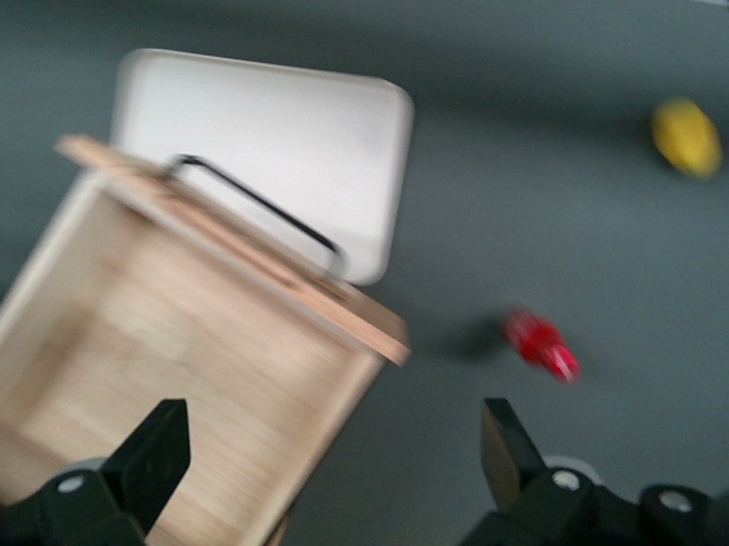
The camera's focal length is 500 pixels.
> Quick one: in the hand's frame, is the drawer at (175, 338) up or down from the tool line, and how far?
6.8 centimeters down
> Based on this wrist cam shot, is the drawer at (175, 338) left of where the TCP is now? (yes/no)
yes
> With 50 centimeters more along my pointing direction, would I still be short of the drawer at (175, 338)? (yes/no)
no
